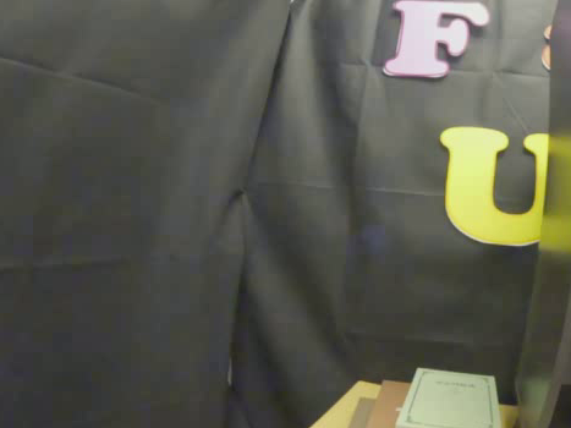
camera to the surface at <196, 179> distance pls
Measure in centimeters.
96.2 centimeters

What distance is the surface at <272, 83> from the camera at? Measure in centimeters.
114.6 centimeters

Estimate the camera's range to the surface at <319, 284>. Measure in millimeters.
1013 millimeters

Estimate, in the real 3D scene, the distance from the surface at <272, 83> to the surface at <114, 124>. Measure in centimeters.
53.4 centimeters

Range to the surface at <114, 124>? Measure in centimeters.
79.0 centimeters

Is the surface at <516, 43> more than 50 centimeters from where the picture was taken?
Yep

